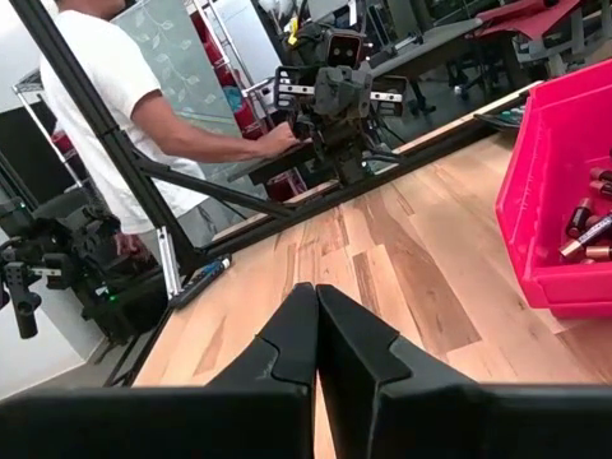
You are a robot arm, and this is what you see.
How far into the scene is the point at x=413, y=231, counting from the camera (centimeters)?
approximately 54.1 centimeters
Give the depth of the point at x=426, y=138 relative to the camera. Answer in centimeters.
approximately 83.3 centimeters
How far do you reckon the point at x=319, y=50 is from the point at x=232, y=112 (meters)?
approximately 1.772 meters
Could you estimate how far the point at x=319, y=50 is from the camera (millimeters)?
approximately 590 millimeters
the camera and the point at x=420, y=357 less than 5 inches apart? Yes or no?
yes
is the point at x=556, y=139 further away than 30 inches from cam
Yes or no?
no
